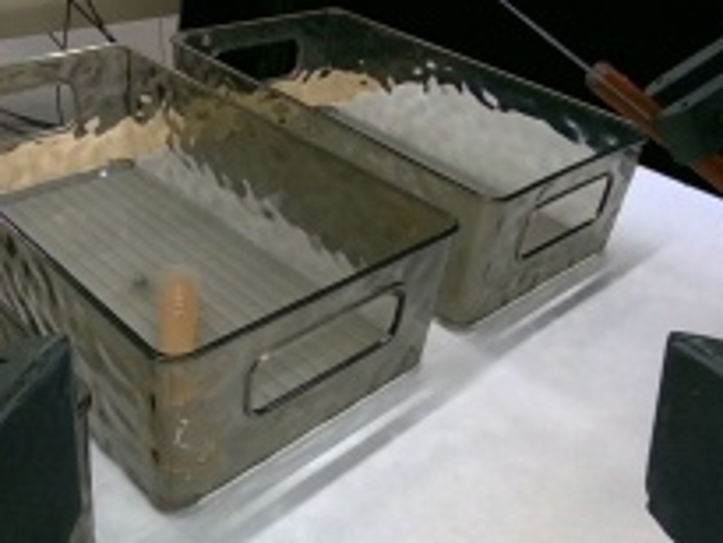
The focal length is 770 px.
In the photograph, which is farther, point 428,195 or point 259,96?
point 259,96

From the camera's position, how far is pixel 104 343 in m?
0.25

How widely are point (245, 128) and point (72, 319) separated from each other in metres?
0.17

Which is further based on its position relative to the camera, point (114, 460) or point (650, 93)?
point (650, 93)

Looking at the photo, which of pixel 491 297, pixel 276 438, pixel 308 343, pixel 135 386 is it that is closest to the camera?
pixel 135 386

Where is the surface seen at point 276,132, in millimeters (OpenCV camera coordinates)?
(-43, -70, 390)

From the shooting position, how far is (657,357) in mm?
398

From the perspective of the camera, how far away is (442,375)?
363 millimetres

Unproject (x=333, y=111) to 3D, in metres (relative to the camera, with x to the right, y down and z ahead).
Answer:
(-0.024, -0.126, 0.617)

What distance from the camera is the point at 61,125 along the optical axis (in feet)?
1.49

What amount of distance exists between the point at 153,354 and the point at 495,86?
0.35 metres

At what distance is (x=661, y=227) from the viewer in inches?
20.53

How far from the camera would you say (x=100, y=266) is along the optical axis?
15.47 inches

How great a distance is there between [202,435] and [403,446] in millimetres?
96

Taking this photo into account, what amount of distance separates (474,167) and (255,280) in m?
0.20

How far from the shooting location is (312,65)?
587 millimetres

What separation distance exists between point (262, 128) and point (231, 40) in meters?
0.15

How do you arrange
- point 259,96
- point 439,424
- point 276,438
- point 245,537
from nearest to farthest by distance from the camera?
point 245,537 < point 276,438 < point 439,424 < point 259,96

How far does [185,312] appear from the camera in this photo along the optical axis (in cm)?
34.4

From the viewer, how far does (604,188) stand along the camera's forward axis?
1.430 ft

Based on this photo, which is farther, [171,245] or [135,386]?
[171,245]

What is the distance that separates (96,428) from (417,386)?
145 millimetres

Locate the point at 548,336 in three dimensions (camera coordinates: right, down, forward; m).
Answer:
(0.095, 0.034, 0.400)
